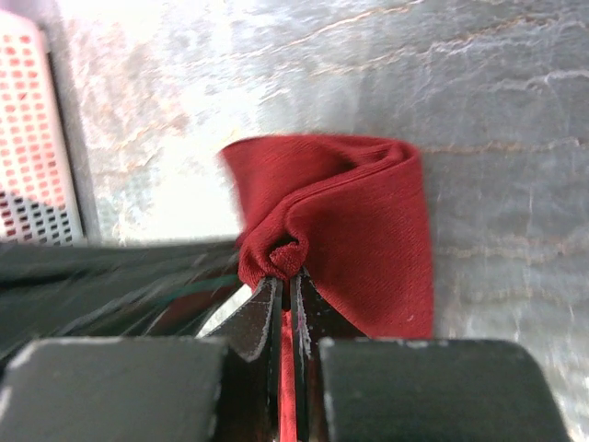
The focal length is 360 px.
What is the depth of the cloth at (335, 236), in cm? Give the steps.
Physical size ≈ 6.8 cm
Edge pixels: (238, 240), (429, 234)
Size in the image = sqrt((429 - 238)^2 + (240 - 234)^2) = 191 px
Depth = focal length * physical size / size in the image = 360 * 6.8 / 191 = 12.8 cm
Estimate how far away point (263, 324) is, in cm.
8.5
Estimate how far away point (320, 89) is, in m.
0.15
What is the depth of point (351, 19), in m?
0.13
